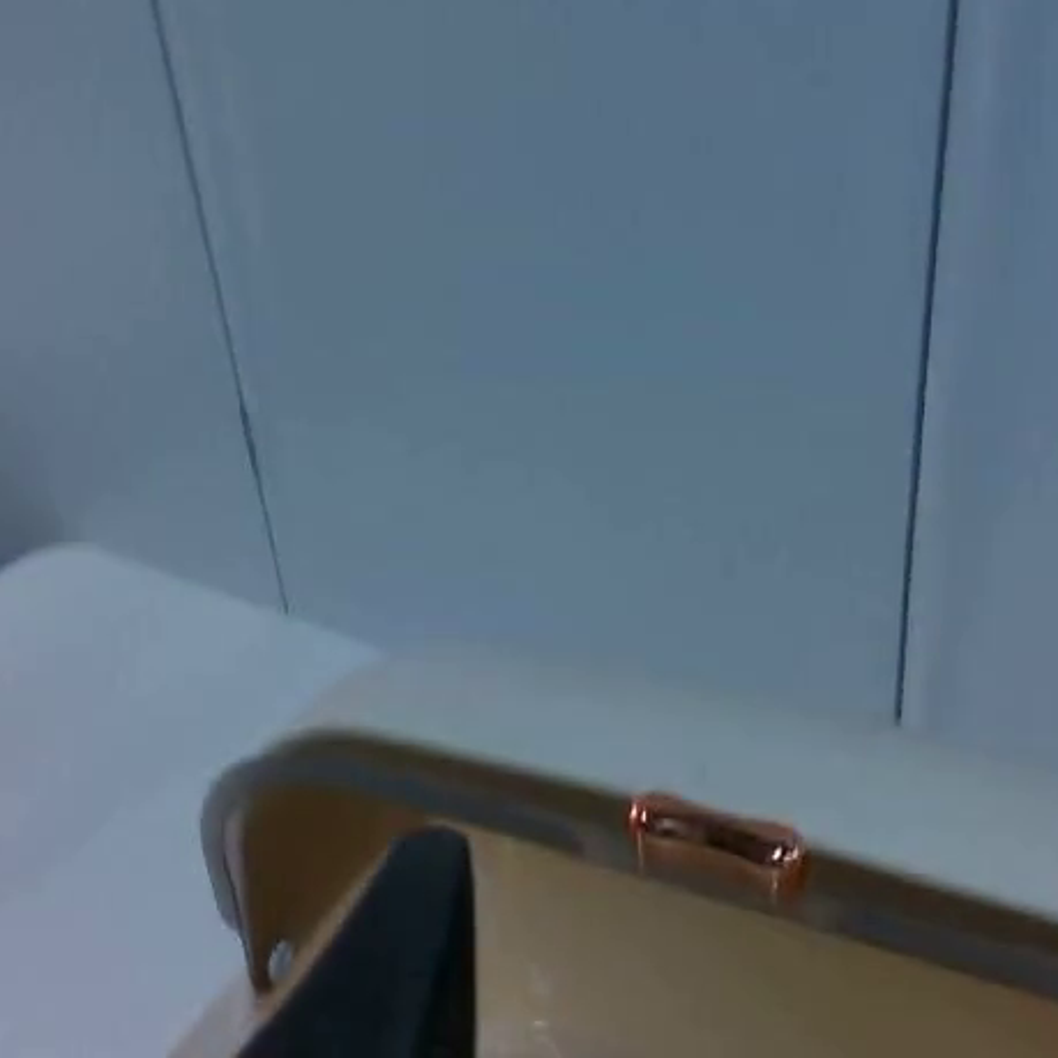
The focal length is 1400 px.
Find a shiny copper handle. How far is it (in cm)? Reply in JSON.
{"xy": [685, 840], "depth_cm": 36.6}
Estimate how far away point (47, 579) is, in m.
0.985
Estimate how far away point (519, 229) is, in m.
0.624
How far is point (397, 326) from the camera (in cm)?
69.5
